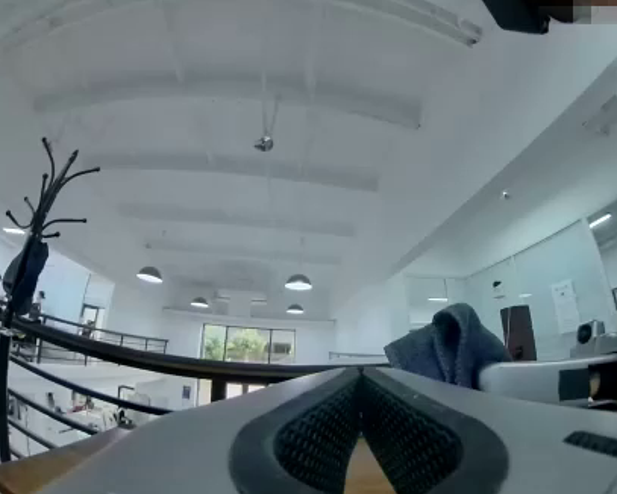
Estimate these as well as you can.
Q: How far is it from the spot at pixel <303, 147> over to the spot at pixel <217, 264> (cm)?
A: 469.8 cm
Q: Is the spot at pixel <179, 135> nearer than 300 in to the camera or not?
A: yes
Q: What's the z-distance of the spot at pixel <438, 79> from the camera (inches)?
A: 100.2 in
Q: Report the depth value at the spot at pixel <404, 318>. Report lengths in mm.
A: 4453 mm
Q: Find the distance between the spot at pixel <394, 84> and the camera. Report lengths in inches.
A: 109.2 in
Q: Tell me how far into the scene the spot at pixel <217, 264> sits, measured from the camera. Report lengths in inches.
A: 278.3 in
